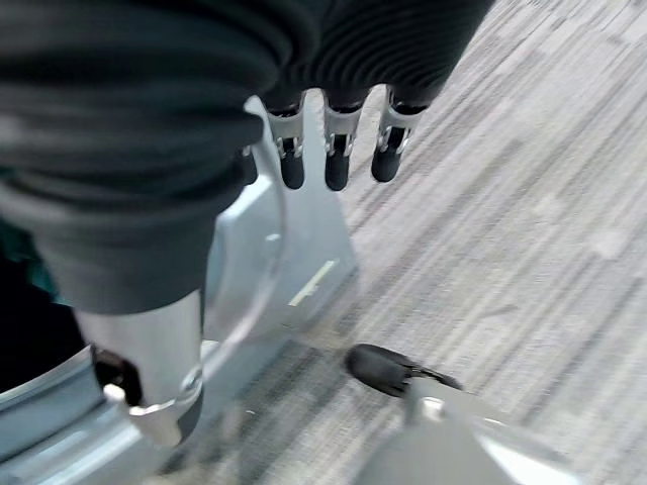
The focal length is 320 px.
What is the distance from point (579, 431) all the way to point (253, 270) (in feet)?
1.714

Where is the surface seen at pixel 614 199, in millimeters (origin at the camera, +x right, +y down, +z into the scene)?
(524, -97, 540)

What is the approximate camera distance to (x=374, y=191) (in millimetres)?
630

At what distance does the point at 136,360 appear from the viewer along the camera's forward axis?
84 millimetres

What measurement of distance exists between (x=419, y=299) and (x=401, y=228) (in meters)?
0.135

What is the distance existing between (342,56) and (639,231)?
2.275ft

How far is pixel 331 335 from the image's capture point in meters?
0.557

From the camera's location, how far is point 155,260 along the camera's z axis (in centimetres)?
6.5

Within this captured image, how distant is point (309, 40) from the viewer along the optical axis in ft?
0.209

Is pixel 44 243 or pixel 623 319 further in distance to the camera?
pixel 623 319

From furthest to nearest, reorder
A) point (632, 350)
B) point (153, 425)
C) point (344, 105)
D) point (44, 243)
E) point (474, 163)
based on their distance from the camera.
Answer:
point (474, 163) > point (632, 350) > point (344, 105) > point (153, 425) > point (44, 243)

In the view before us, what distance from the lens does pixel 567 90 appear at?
0.622 metres

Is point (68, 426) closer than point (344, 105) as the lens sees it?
No

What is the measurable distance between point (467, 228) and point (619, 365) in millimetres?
293

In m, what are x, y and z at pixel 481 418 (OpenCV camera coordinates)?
(0.085, 0.079, 0.156)

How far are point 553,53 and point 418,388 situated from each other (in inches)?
31.77

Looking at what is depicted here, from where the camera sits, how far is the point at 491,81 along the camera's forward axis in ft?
2.169

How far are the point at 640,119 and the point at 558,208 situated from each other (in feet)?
0.808

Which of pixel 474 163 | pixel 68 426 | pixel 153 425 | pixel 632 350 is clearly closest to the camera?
pixel 153 425

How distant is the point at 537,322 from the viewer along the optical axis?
50.3 centimetres

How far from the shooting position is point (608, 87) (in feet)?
1.996

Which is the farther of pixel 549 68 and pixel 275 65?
pixel 549 68

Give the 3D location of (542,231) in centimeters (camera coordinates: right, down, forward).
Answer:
(40.1, -4.2, 54.5)
